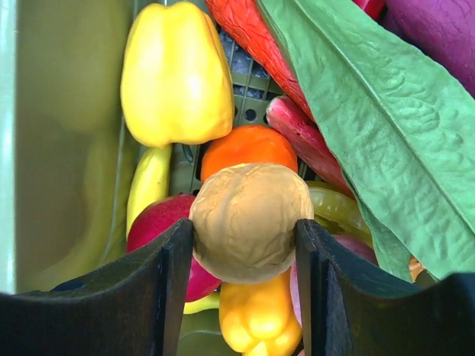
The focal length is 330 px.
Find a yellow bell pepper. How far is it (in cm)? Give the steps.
Location: (260, 325)
Edges: (221, 328), (293, 315)
Apparent size = √((293 − 221)² + (328 − 315)²) = 73 px
Physical size ≈ 5.3 cm
Distance = focal length × physical size / apparent size = 330 × 5.3 / 73 = 24.0 cm
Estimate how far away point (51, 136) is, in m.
0.154
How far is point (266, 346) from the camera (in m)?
0.232
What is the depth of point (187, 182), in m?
0.288
